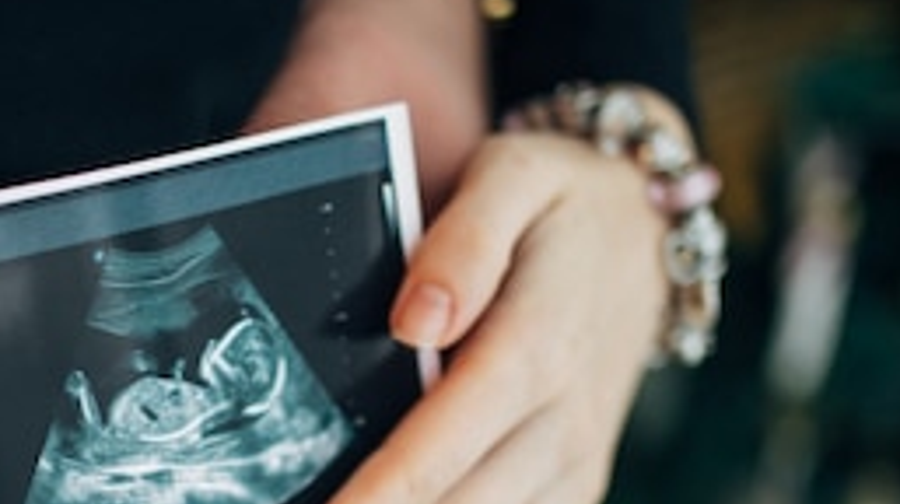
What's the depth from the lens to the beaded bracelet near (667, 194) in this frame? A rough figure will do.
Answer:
16 in, roughly.
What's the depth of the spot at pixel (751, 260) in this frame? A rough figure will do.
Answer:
23 in, roughly.
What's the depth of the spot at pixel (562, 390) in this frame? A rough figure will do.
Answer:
15 in, roughly.
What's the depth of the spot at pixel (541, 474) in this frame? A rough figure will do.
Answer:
15 in, roughly.
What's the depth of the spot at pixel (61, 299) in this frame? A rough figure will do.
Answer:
13 in, roughly.
